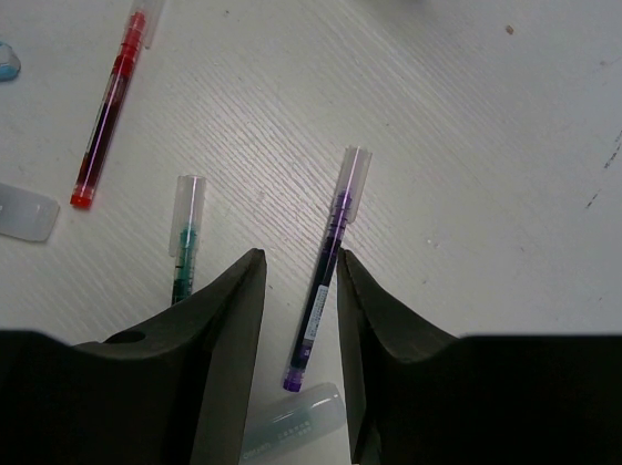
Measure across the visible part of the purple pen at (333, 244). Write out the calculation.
Physical size ≈ 14.3 cm
Opposite edges: (293, 392), (360, 148)
Size in the image = √((360 - 293)² + (392 - 148)²) = 253 px
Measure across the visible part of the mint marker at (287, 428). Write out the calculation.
Physical size ≈ 2.6 cm
Opposite edges: (274, 404), (297, 447)
Size in the image = √((297 - 274)² + (447 - 404)²) = 49 px
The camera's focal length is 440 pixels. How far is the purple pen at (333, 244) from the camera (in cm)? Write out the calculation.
Distance from the camera = focal length × physical size / size in the image = 440 × 14.3 / 253 = 24.9 cm
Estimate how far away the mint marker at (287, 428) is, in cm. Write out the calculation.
Distance from the camera = focal length × physical size / size in the image = 440 × 2.6 / 49 = 23.3 cm
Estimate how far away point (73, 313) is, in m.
0.22
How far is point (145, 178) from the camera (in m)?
0.24
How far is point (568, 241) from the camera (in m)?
0.28
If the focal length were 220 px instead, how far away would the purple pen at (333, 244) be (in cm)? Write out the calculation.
Distance from the camera = focal length × physical size / size in the image = 220 × 14.3 / 253 = 12.4 cm
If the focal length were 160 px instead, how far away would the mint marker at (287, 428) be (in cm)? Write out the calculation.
Distance from the camera = focal length × physical size / size in the image = 160 × 2.6 / 49 = 8.5 cm
